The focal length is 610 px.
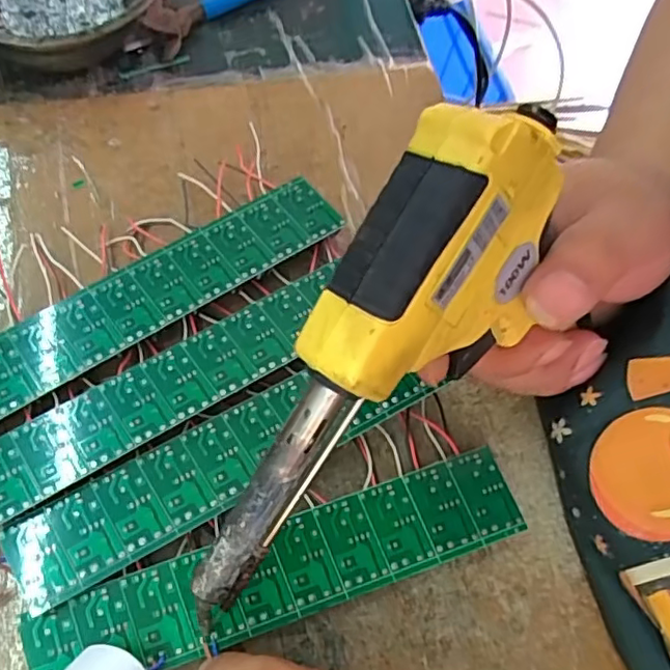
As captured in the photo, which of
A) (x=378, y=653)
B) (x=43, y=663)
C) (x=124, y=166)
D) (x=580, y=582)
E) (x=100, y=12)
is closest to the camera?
(x=43, y=663)

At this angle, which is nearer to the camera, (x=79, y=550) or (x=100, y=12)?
(x=79, y=550)

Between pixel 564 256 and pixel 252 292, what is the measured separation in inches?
5.47

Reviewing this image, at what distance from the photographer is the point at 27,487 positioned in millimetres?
217

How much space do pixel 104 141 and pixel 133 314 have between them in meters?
0.121

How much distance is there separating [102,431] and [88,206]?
0.133m

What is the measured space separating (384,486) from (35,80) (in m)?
0.290

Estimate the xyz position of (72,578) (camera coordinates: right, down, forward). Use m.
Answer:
(-0.099, 0.091, 0.205)

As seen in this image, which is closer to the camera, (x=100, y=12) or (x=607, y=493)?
(x=607, y=493)

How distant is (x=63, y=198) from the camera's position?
31.3 cm

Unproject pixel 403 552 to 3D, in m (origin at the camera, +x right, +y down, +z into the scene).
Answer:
(0.027, 0.089, 0.240)

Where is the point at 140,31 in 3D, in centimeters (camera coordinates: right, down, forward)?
(-11.5, -17.0, 37.4)

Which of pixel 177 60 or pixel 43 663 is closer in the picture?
pixel 43 663

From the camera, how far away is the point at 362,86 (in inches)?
15.29

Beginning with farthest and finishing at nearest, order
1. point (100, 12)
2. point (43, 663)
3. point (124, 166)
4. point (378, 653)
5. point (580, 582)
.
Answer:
point (100, 12), point (124, 166), point (580, 582), point (378, 653), point (43, 663)

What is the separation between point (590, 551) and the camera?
0.253m

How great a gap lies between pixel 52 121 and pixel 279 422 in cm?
21.4

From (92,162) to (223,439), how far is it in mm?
176

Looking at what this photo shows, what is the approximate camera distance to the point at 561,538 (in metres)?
0.267

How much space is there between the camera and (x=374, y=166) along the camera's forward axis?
354 millimetres

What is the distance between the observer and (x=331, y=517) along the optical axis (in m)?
0.241

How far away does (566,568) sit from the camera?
10.29 inches

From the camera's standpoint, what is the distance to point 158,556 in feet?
0.722
